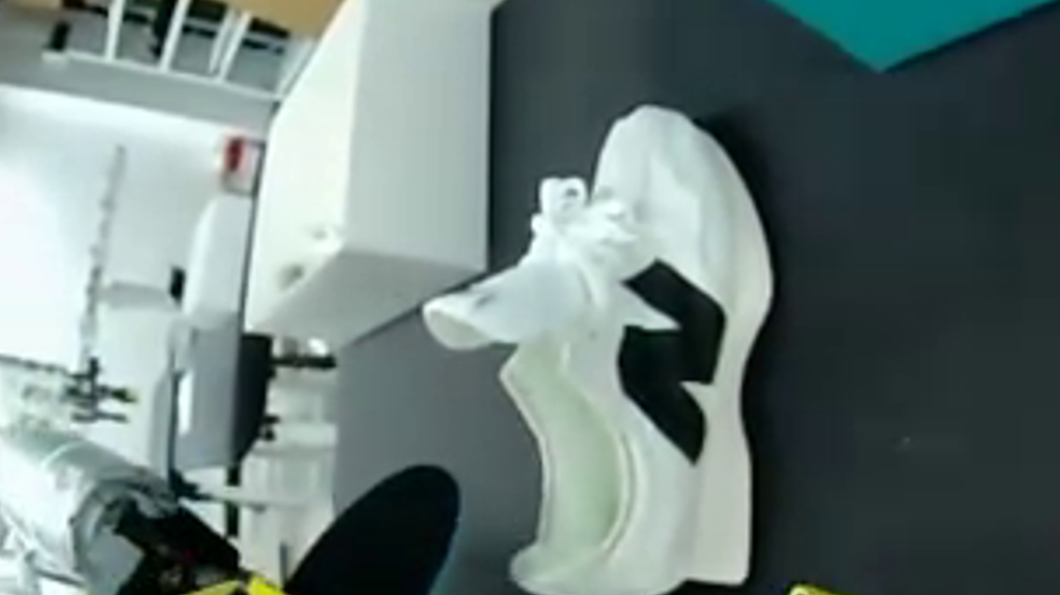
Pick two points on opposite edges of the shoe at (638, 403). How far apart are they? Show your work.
Physical size ≈ 23.8 cm
Edges: (562, 180), (698, 578)
Size in the image = sqrt((698 - 562)^2 + (578 - 180)^2) = 421 px
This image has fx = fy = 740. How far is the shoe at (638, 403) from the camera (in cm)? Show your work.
Depth = focal length * physical size / size in the image = 740 * 23.8 / 421 = 41.8 cm
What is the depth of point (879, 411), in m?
0.324
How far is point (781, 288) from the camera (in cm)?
38.6
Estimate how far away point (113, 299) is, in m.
3.862
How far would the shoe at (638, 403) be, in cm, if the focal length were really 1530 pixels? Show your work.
Depth = focal length * physical size / size in the image = 1530 * 23.8 / 421 = 86.5 cm
